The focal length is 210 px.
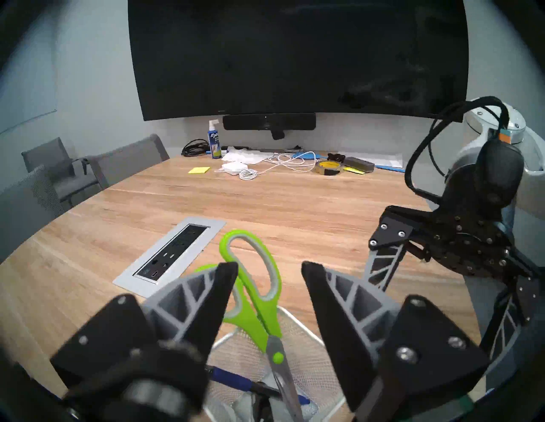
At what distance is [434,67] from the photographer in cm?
64.4

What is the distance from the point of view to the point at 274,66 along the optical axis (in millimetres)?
845

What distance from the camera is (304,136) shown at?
1090 millimetres

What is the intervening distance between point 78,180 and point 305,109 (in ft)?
6.757

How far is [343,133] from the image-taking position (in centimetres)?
102.1

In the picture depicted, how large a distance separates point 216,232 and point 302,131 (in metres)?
0.814

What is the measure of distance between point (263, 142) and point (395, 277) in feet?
3.303

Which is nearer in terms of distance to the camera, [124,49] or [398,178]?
[398,178]

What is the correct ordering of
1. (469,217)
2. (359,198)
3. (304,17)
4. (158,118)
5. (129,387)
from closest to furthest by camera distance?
(129,387) < (469,217) < (359,198) < (304,17) < (158,118)

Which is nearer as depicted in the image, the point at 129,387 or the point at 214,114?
the point at 129,387

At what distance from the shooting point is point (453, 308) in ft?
0.877

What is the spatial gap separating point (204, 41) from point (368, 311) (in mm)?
1196

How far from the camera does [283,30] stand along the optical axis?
75.9cm

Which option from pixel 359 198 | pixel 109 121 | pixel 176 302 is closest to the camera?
pixel 176 302

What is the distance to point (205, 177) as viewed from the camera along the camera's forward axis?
815 mm

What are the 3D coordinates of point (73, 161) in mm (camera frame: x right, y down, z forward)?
(-1912, -464, 1669)

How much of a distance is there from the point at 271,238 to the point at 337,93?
72.3 cm

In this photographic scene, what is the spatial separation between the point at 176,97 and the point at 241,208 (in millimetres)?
870

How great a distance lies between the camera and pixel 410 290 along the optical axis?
0.311m

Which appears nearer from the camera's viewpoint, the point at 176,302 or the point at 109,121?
the point at 176,302

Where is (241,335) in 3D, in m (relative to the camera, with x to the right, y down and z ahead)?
(-0.025, 0.104, 0.164)

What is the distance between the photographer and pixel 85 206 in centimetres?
63.6

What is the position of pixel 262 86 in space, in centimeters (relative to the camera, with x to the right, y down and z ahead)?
(-4.0, -55.9, 90.3)
